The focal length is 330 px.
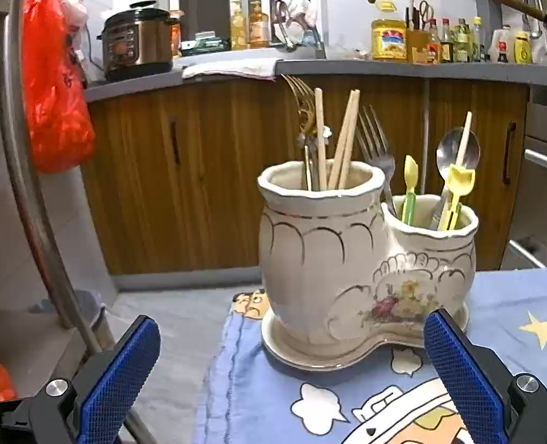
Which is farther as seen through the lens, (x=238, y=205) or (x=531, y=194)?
(x=238, y=205)

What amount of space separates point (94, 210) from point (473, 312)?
1.172 meters

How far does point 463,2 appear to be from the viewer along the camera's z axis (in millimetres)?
1075

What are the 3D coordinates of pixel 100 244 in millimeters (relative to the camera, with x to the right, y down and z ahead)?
(-660, 82, 1128)

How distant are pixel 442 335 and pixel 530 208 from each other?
70.4cm

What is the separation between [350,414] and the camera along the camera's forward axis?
20.4cm

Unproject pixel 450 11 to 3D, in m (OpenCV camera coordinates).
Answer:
(0.777, -0.958, 1.096)

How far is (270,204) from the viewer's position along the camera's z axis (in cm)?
20.7

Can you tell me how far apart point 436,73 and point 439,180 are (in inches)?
14.00

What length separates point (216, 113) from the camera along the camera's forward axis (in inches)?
38.38

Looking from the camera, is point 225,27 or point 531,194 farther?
point 225,27

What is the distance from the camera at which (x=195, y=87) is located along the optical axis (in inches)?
36.83

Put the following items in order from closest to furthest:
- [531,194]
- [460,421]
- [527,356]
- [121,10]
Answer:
1. [460,421]
2. [527,356]
3. [531,194]
4. [121,10]

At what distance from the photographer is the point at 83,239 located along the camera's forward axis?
3.326ft

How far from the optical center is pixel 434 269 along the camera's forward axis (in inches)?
8.22

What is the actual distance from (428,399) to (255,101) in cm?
93.4

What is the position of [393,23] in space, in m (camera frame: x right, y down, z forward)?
(0.521, -0.894, 1.207)

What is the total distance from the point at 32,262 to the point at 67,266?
0.626 ft

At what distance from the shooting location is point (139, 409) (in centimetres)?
74.1

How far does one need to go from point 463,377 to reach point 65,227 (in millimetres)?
1098

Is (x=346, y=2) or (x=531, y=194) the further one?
(x=346, y=2)

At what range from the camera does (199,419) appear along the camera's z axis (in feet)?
0.688

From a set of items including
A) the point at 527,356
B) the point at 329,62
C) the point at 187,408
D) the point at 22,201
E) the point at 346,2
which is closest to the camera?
the point at 527,356
